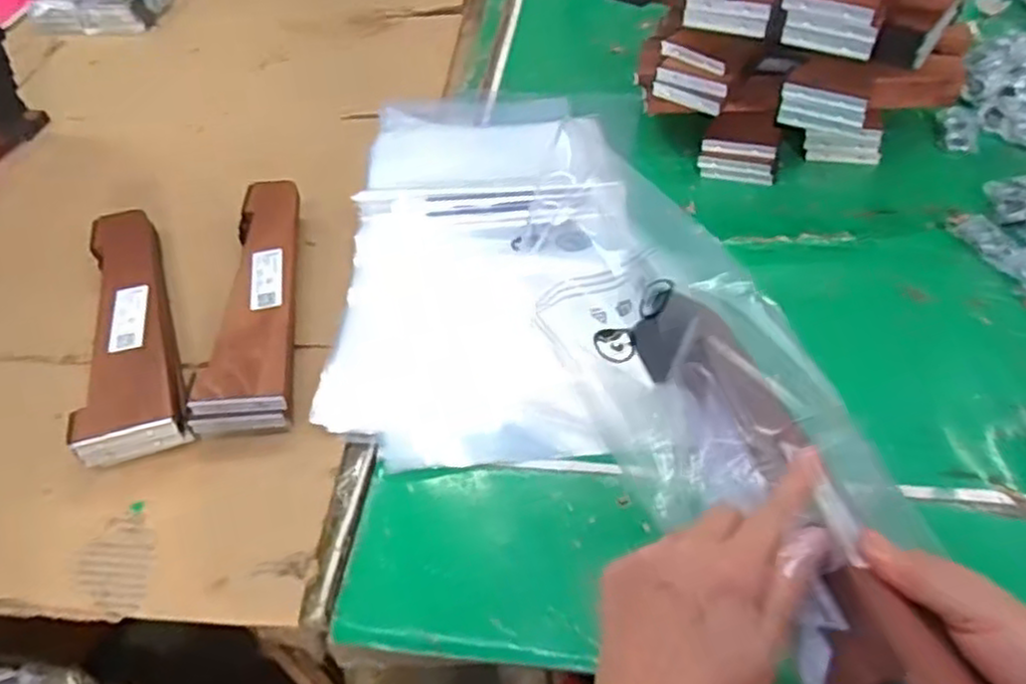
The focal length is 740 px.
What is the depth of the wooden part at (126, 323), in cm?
70.7
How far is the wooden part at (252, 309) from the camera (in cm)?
72.5
